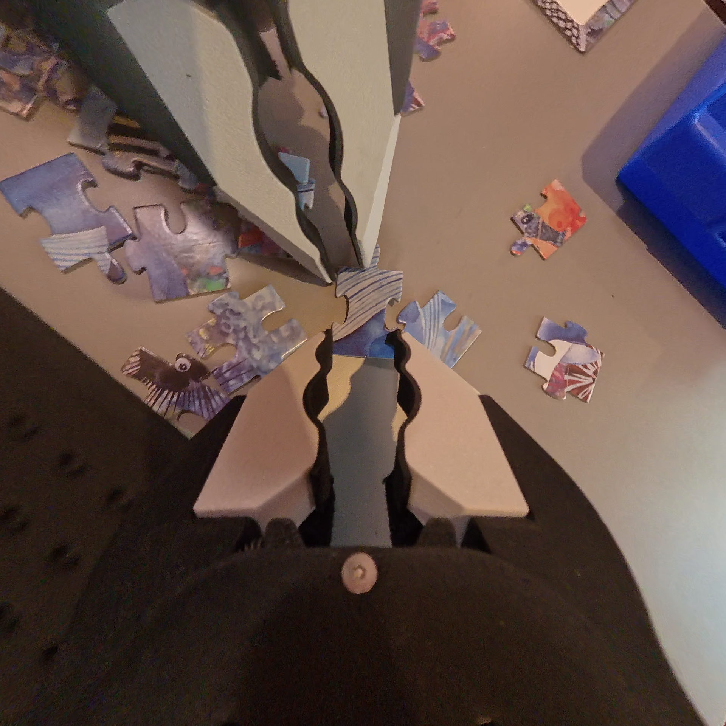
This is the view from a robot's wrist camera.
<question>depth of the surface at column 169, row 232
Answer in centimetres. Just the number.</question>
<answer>14.6</answer>
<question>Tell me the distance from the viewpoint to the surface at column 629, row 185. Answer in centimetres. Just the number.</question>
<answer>20.3</answer>
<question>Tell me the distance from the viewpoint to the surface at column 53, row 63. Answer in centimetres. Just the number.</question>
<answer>14.4</answer>
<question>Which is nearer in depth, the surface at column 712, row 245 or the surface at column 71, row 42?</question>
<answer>surface at column 71, row 42</answer>
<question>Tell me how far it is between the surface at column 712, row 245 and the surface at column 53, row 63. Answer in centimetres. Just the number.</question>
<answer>37.1</answer>
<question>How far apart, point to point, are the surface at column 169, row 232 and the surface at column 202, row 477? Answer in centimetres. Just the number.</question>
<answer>13.0</answer>
